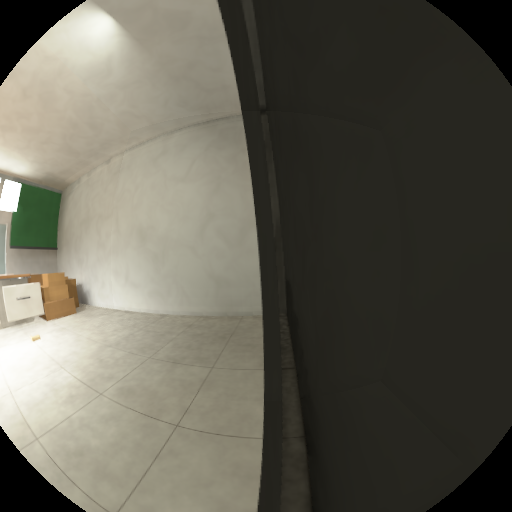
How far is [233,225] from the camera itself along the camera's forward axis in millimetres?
2472

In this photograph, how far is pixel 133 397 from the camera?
70.4cm

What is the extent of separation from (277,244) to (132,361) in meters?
2.10

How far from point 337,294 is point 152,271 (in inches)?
115.75

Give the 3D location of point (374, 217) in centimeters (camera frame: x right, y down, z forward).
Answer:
(11.2, -3.6, 14.8)

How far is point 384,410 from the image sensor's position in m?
0.10

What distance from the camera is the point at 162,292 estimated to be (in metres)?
2.60

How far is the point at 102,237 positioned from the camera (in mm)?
2766

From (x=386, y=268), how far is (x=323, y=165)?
22.3 centimetres

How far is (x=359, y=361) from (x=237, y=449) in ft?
2.47

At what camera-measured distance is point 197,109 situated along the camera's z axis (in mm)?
2192

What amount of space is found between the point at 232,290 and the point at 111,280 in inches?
95.50

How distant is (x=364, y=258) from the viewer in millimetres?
178

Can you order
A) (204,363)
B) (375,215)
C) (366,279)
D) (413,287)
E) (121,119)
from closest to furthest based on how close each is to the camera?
(413,287)
(375,215)
(366,279)
(204,363)
(121,119)

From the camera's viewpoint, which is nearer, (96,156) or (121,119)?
(121,119)

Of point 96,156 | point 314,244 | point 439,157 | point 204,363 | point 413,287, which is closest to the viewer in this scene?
point 439,157

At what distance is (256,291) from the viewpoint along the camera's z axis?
2.44 m

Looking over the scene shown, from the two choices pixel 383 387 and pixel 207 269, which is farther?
pixel 207 269

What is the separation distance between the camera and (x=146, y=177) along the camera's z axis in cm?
264.7

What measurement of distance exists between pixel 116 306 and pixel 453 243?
3.95 metres

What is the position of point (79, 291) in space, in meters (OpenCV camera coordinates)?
(-4.157, 0.836, 2.885)

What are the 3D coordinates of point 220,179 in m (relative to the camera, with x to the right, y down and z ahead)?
(-0.515, -1.110, 2.496)

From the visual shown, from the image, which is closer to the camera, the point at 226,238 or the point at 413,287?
the point at 413,287
